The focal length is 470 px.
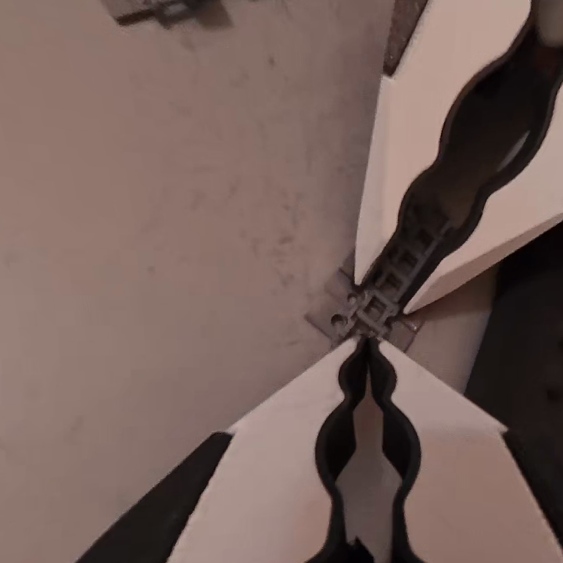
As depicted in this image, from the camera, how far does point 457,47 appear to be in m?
0.14

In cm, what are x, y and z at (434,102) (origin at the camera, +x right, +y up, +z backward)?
(4.5, 4.8, -14.1)

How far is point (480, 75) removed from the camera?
137 millimetres

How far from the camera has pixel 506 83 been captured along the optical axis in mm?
226

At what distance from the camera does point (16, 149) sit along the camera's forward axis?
0.17 m

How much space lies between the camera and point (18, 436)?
0.463ft

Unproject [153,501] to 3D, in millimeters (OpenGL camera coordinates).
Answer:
(-21, -38, -79)

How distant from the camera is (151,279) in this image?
163 mm

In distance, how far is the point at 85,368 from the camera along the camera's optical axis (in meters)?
0.15

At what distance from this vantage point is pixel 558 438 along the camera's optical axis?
153 millimetres
